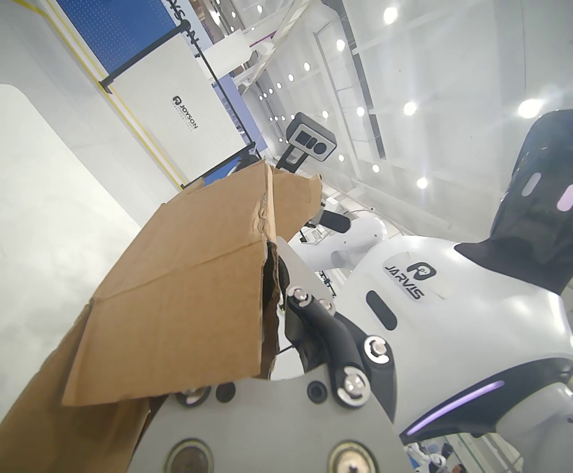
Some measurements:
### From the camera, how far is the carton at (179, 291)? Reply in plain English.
The carton at (179, 291) has a depth from the camera of 7.5 cm.

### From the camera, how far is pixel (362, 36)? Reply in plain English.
Pixel (362, 36) has a depth from the camera of 418.2 cm.

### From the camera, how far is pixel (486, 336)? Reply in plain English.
Pixel (486, 336) has a depth from the camera of 21.7 cm.

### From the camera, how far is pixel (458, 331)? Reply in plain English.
Pixel (458, 331) has a depth from the camera of 23.0 cm.

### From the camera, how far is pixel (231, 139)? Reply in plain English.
Pixel (231, 139) has a depth from the camera of 273.5 cm.

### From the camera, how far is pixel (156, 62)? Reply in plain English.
Pixel (156, 62) has a depth from the camera of 224.5 cm.

